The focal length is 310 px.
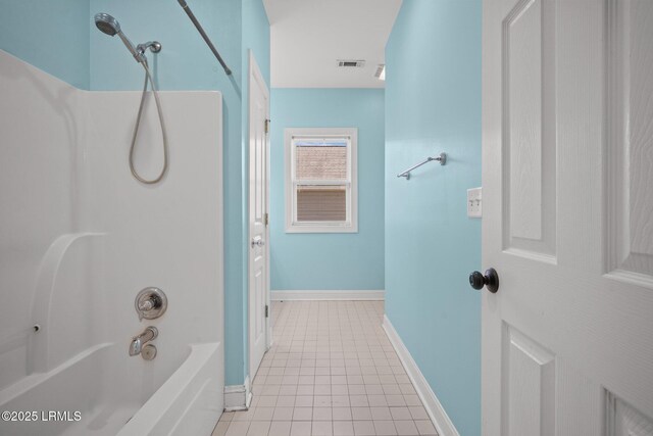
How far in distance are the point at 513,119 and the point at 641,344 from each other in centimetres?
51

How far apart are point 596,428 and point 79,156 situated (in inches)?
78.7

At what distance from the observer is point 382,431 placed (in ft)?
5.01

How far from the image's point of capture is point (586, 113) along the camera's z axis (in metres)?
0.52

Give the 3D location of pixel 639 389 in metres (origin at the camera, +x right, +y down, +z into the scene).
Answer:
(0.44, 0.24, 0.43)

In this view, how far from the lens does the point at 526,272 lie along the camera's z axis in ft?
2.26

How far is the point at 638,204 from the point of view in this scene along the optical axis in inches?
17.7

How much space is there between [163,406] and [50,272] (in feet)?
2.61

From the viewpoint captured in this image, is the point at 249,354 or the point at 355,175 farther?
the point at 355,175

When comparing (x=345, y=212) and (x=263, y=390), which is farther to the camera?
(x=345, y=212)

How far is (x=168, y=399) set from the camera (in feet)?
3.51

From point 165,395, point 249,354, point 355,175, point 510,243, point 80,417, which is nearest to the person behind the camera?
point 510,243

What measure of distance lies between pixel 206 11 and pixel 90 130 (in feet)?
2.81

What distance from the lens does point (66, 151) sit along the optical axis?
1.41 m

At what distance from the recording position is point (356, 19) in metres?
2.48

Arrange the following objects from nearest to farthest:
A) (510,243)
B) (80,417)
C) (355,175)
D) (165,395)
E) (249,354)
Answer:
1. (510,243)
2. (165,395)
3. (80,417)
4. (249,354)
5. (355,175)

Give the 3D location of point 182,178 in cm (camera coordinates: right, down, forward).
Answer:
(-72, -20, 155)

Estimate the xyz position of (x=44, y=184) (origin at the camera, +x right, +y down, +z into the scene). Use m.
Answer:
(-1.19, -0.14, 1.30)

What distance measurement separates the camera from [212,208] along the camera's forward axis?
1562 mm

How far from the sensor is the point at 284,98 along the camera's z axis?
3.79 m

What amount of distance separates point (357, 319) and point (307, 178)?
1.77 m

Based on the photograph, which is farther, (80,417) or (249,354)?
(249,354)

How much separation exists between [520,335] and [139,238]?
1.62 m
